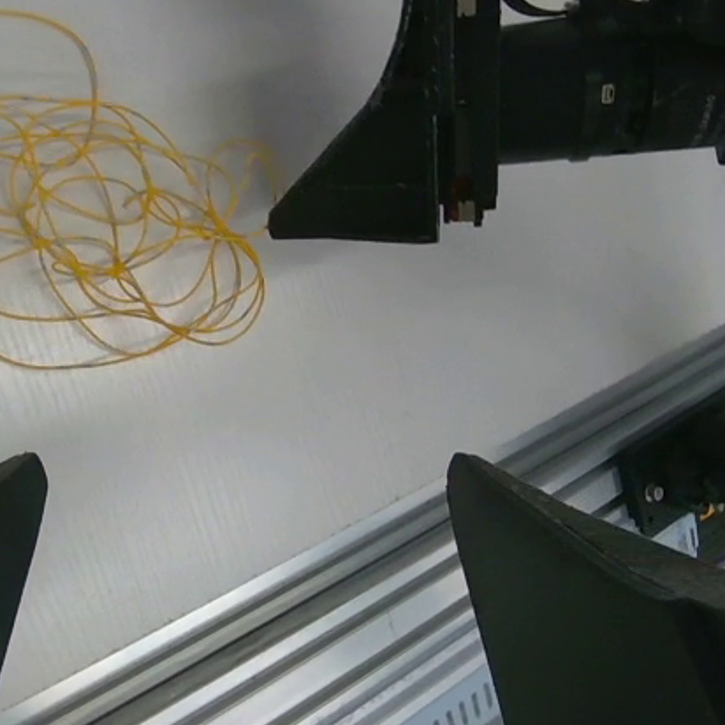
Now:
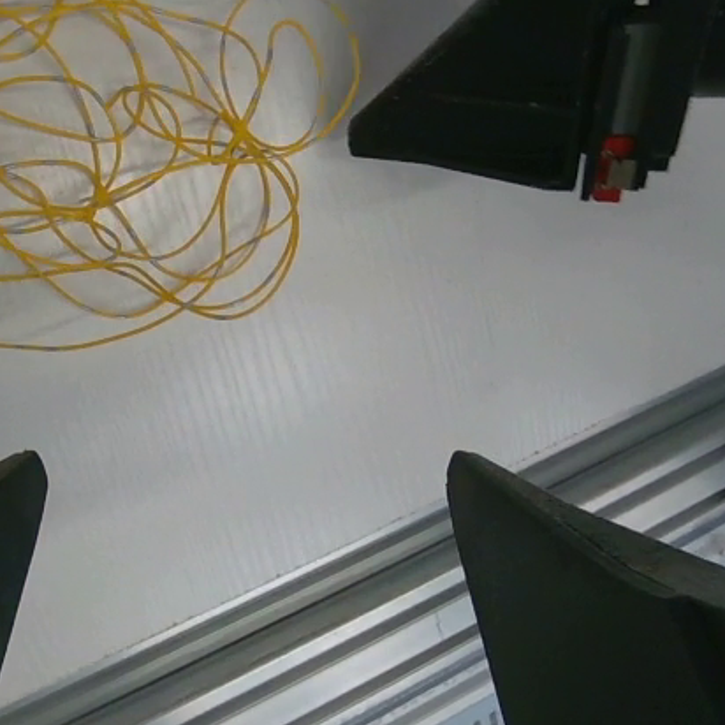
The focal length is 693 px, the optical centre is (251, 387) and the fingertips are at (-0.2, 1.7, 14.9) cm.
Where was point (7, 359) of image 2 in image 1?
[42, 379]
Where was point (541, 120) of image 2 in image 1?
[406, 195]
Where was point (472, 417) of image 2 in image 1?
[395, 440]
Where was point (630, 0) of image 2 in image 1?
[450, 108]
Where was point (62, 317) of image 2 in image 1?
[90, 350]
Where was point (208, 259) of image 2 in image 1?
[200, 310]
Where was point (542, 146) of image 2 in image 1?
[411, 214]
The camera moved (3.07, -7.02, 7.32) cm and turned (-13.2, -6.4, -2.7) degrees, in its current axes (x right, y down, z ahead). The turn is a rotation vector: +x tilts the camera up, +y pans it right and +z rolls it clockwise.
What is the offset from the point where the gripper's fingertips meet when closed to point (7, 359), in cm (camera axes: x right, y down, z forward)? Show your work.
In image 1: (42, 379)
Lens distortion: small
With the camera's turn undone = (42, 379) rotated by (13.2, 6.4, 2.7) degrees = (124, 210)
Disparity in y = 210 - 359 = -149 px
Pixels from centre = 210 - 387 = -177 px
Depth = (focal length * move down - pixels from centre * move ahead) / disparity = (693 * (-7.02) - (-177) * 7.32) / (-149) = (-4864.86 - (-1295.64)) / (-149) = -3569.22 / (-149) = 24.0 cm
Right of the camera = (x - centre x) * depth / focal length = (7 - 251) * 24.0 / 693 = -8.5 cm
Down from the camera = (y - centre y) * depth / focal length = (359 - 387) * 24.0 / 693 = -1.0 cm
Offset = (right, down, depth) - fingertips = (-8.5, -1.0, 24.0) - (-0.2, 1.7, 14.9) = (-8.3, -2.7, 9.1) cm
Would the fingertips close on that exact spot? no
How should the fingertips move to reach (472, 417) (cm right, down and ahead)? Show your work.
In image 1: (395, 440)
Lens distortion: small
With the camera's turn undone = (395, 440) rotated by (13.2, 6.4, 2.7) degrees = (481, 287)
Disparity in y = 287 - 417 = -130 px
Pixels from centre = 287 - 387 = -100 px
Depth = (focal length * move down - pixels from centre * move ahead) / disparity = (693 * (-7.02) - (-100) * 7.32) / (-130) = (-4864.86 - (-732)) / (-130) = -4132.86 / (-130) = 31.8 cm
Right of the camera = (x - centre x) * depth / focal length = (472 - 251) * 31.8 / 693 = 10.1 cm
Down from the camera = (y - centre y) * depth / focal length = (417 - 387) * 31.8 / 693 = 1.4 cm
Offset = (right, down, depth) - fingertips = (10.1, 1.4, 31.8) - (-0.2, 1.7, 14.9) = (10.3, -0.3, 16.9) cm
Would the fingertips close on that exact spot? no
